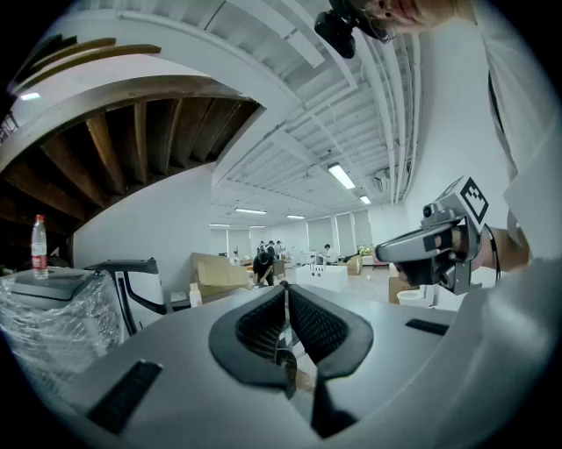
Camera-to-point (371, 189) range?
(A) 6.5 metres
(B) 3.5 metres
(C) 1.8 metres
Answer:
B
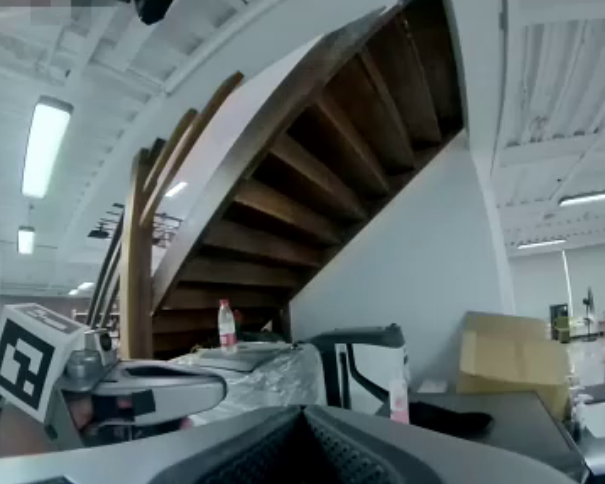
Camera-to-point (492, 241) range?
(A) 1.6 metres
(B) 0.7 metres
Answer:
A
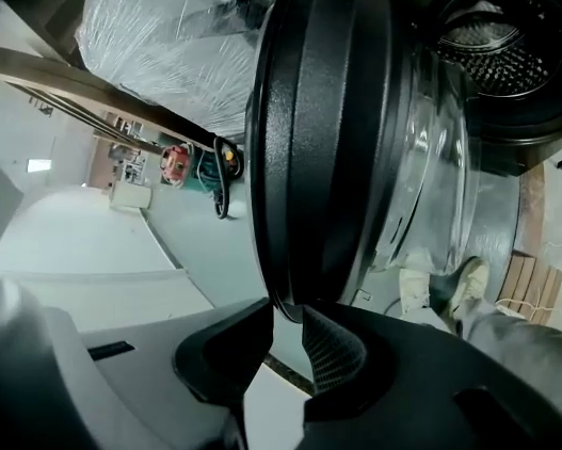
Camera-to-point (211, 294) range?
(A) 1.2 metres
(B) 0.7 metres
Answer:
A
